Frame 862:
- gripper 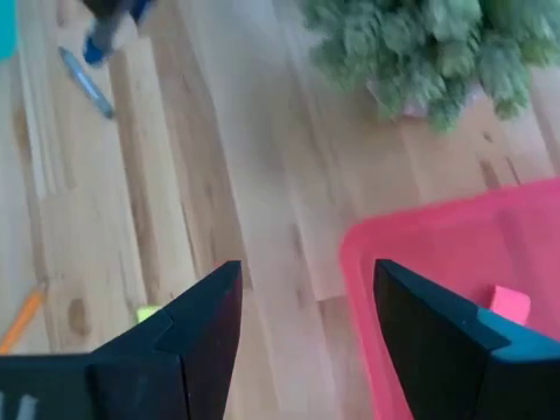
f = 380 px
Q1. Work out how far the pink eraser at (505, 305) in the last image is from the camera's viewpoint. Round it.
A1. Roughly 25 cm from the viewpoint.

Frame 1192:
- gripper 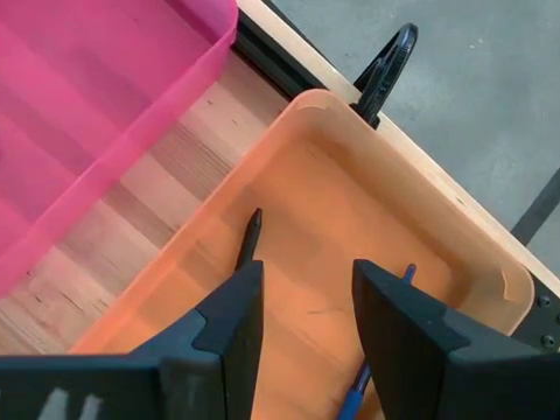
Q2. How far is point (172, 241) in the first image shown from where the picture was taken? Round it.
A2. Somewhere near 30 cm.

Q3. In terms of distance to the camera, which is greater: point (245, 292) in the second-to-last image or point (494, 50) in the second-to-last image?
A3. It would be point (245, 292) in the second-to-last image.

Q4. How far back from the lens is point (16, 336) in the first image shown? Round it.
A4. Around 32 cm.

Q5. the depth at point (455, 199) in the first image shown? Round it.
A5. Somewhere near 27 cm.

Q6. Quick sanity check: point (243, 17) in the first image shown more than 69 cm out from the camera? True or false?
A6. False

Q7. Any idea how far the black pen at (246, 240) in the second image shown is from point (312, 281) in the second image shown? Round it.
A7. Straight line: 6 cm.

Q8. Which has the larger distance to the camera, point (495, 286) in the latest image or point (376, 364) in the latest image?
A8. The more distant is point (495, 286) in the latest image.

